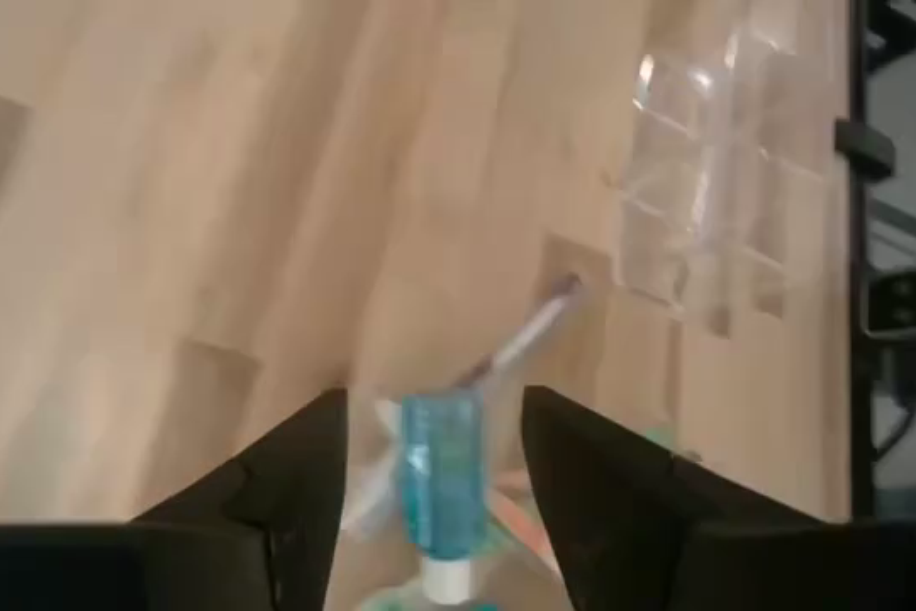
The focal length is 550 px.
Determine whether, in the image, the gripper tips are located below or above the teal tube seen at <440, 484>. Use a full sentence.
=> The gripper tips appear above the teal tube seen at <440, 484> in the image.
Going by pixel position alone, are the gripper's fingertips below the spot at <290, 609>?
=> No.
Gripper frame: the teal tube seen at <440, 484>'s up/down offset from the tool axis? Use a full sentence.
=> The up/down move of the end effector in its own frame that lines it up with the teal tube seen at <440, 484> is 9.4 cm down.
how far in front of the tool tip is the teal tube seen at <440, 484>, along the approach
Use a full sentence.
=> The teal tube seen at <440, 484> lies ahead of the gripper tips, along the gripper axis, by 9.8 cm.
